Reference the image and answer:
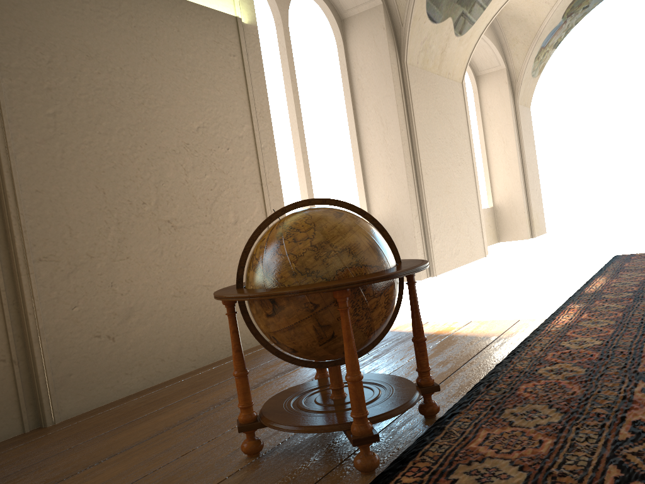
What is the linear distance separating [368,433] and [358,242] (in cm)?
98

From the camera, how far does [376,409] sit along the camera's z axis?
9.96ft

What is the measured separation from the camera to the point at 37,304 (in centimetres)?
451

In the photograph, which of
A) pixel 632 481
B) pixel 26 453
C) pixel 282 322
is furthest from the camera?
pixel 26 453

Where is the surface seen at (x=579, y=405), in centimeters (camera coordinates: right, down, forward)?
(149, 88, 324)

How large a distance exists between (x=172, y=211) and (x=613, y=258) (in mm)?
7488

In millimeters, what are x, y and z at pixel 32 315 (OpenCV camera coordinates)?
(-2331, 500, 4488)

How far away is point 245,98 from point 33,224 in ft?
10.4

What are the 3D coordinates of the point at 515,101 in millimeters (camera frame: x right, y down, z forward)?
(5949, -4663, 17210)

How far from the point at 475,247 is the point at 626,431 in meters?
10.4

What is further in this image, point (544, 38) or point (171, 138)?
point (544, 38)

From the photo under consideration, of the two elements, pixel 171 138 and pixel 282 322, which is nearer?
pixel 282 322

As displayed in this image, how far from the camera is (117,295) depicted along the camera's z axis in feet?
16.9

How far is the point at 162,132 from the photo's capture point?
575cm

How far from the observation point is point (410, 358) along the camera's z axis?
4.95 m

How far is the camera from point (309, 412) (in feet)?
10.4

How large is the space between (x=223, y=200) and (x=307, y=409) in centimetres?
365

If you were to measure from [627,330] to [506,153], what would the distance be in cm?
1335

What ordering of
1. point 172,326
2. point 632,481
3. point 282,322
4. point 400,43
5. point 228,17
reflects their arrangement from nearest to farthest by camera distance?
1. point 632,481
2. point 282,322
3. point 172,326
4. point 228,17
5. point 400,43

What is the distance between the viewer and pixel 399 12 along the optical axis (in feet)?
34.5

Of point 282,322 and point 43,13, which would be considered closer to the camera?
point 282,322

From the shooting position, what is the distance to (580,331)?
4.95m

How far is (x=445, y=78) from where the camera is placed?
1245 centimetres
